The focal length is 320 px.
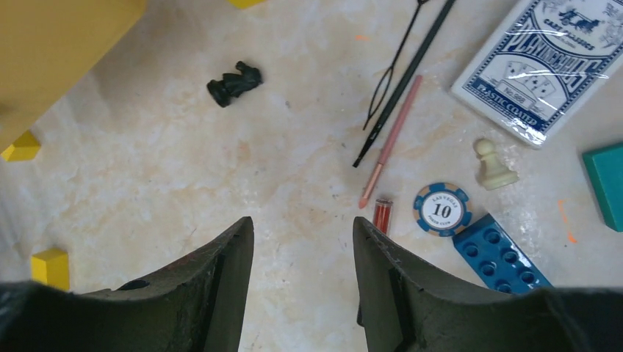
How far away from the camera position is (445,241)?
235 mm

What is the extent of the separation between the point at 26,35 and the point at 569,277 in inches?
13.59

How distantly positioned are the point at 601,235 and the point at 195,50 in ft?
1.091

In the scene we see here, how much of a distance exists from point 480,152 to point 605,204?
7.7 centimetres

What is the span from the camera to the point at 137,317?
0.048 m

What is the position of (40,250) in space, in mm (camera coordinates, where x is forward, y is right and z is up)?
(388, -335, -90)

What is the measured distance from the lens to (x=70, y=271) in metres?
0.377

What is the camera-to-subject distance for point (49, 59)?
171mm

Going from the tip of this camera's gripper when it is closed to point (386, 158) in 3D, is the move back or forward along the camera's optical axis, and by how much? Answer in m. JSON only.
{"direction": "forward", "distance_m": 0.087}

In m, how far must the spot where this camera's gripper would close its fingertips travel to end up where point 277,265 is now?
0.149

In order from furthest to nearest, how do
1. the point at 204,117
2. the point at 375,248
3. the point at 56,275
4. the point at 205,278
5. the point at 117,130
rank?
1. the point at 56,275
2. the point at 117,130
3. the point at 204,117
4. the point at 375,248
5. the point at 205,278

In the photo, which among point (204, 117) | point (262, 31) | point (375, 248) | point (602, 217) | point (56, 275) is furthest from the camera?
point (56, 275)

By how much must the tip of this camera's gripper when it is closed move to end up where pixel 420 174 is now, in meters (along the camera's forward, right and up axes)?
(0.084, 0.084, 0.023)

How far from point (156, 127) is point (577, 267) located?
1.167 ft

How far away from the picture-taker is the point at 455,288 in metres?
0.071

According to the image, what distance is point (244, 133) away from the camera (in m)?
0.274

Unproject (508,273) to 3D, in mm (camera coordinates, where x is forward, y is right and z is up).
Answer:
(206, 128, -62)

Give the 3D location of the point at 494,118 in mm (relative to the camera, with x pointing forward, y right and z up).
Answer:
(196, 114, 37)

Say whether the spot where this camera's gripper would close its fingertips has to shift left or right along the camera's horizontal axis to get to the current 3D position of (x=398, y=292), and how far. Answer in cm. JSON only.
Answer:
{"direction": "right", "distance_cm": 2.5}

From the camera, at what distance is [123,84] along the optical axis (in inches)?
12.10

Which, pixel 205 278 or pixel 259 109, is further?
pixel 259 109

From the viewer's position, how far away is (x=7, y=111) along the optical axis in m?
0.187

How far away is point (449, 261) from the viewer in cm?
23.6

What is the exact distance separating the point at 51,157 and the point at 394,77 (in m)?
0.380

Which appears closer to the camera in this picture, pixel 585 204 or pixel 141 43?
pixel 585 204

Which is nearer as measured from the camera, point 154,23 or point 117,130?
point 154,23

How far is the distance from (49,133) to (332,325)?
0.367m
